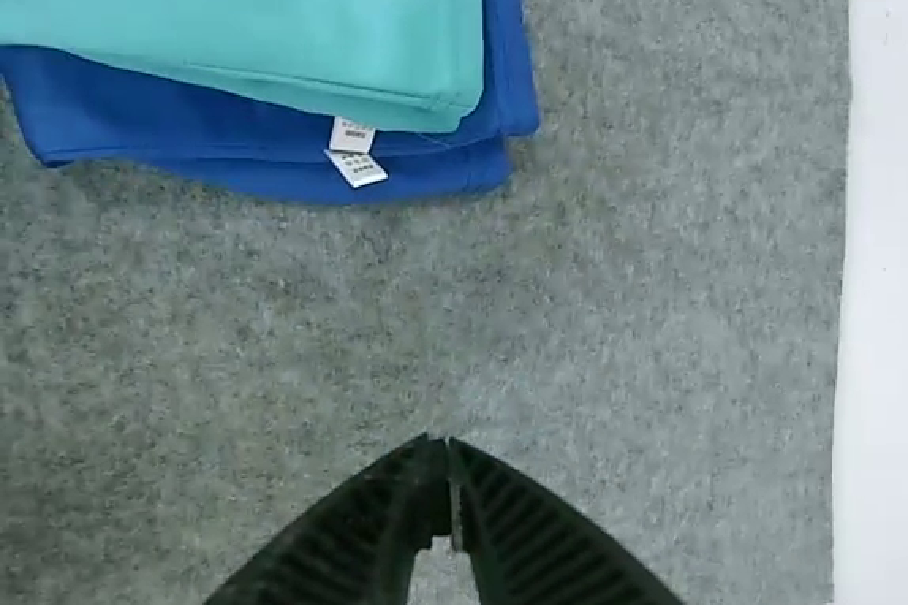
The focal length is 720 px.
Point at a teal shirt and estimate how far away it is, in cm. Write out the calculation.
Location: (385, 59)
Endpoints: (92, 60), (481, 60)
Span in pixels = 481 - 92 = 389 px
Actual span: about 11.8 cm
Depth = focal length * actual span / span in pixels = 720 * 11.8 / 389 = 21.8 cm
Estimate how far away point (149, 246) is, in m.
0.240
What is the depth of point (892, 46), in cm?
39.3
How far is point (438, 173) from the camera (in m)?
0.277
